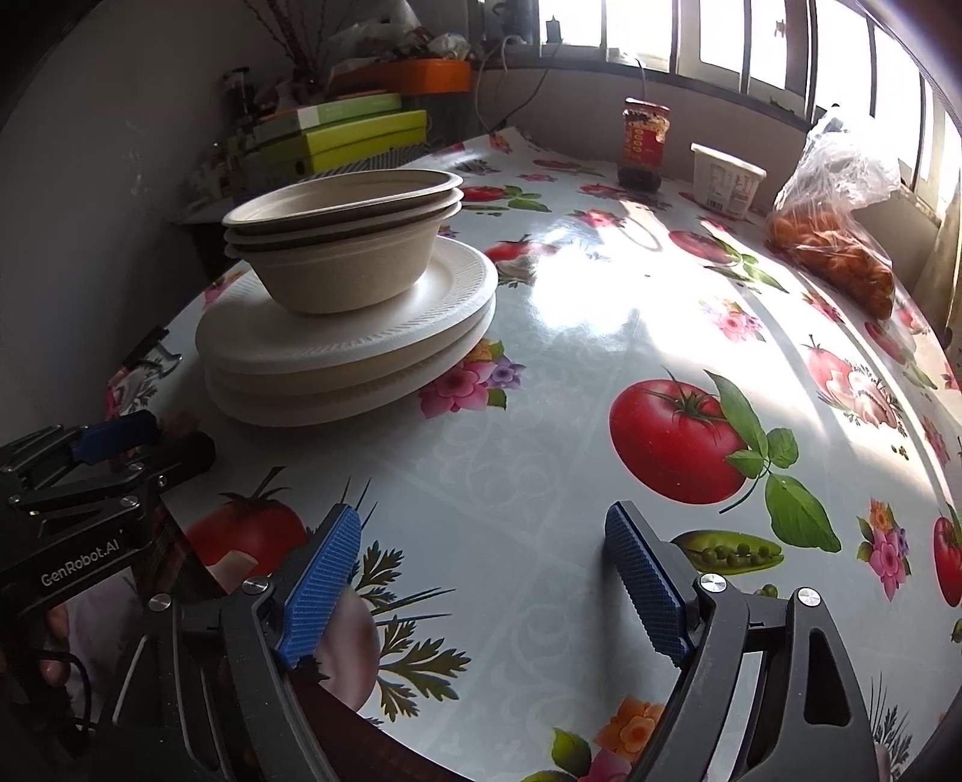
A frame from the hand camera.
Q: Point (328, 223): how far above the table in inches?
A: 2.9 inches.
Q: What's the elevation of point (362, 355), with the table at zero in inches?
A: 1.3 inches.
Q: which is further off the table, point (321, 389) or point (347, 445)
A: Point (321, 389).
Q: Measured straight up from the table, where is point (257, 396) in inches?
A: 0.8 inches.
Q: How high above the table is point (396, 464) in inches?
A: 0.0 inches.
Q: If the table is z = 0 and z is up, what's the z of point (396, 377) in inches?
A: 0.7 inches.
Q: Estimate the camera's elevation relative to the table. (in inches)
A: 4.6 inches.
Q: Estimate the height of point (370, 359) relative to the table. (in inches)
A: 1.1 inches.
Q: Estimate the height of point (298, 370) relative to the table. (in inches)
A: 1.3 inches.
